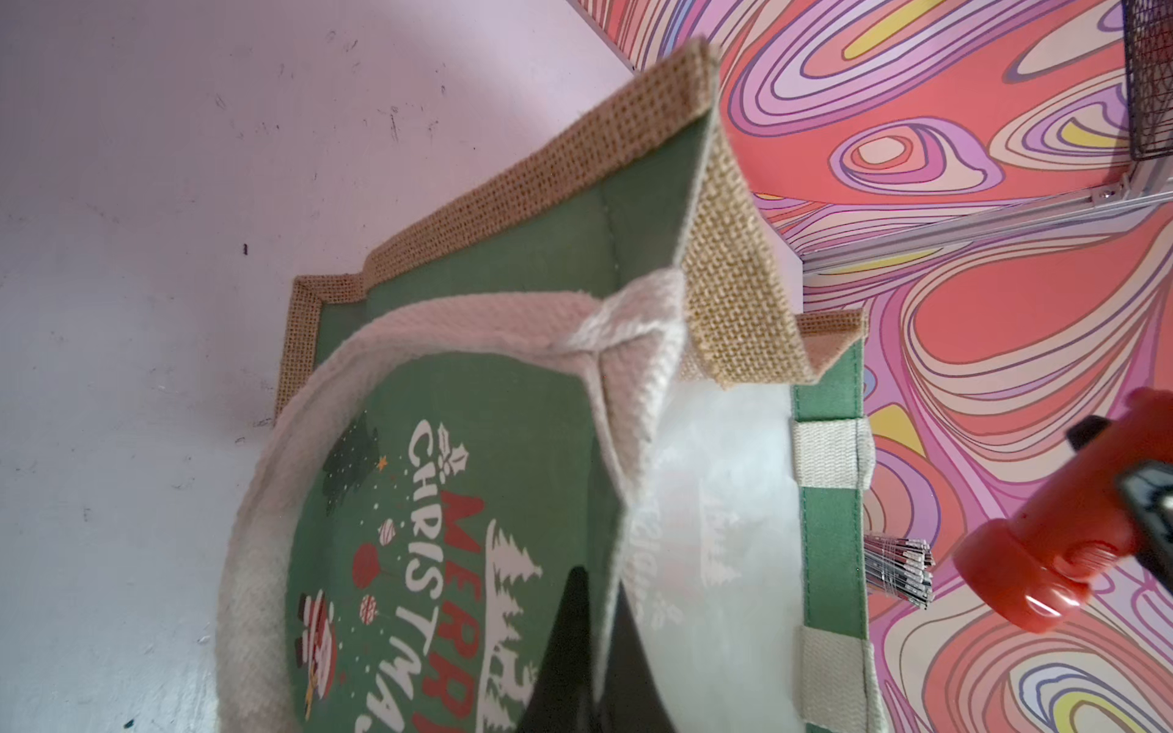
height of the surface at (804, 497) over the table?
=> 18.6 cm
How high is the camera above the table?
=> 26.8 cm
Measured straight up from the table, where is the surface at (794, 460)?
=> 18.3 cm
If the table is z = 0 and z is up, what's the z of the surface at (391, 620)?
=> 12.9 cm
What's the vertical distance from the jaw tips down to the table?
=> 19.8 cm
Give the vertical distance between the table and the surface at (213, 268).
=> 0.0 cm
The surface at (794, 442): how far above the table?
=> 18.4 cm
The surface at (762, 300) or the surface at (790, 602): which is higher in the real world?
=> The surface at (762, 300)
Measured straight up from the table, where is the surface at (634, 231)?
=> 22.3 cm
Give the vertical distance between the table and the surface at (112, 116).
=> 0.0 cm
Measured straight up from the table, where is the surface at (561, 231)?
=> 20.4 cm
